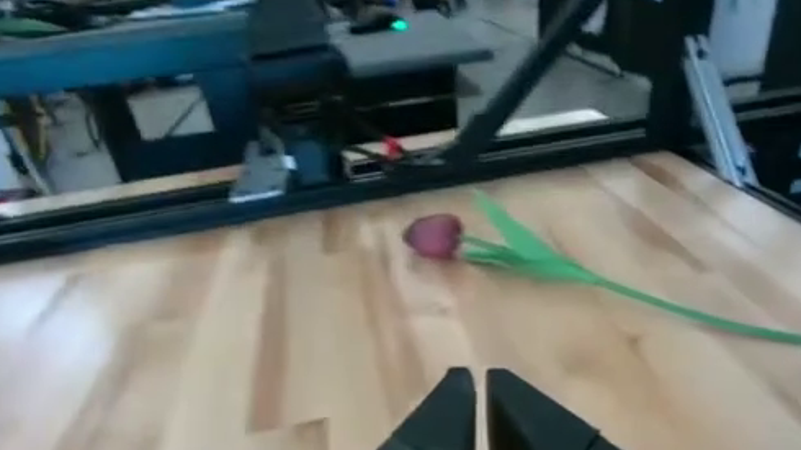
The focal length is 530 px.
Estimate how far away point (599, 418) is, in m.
0.263
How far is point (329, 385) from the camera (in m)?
0.302
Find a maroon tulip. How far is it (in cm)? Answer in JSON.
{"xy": [434, 233], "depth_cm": 39.9}
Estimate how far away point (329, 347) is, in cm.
33.1
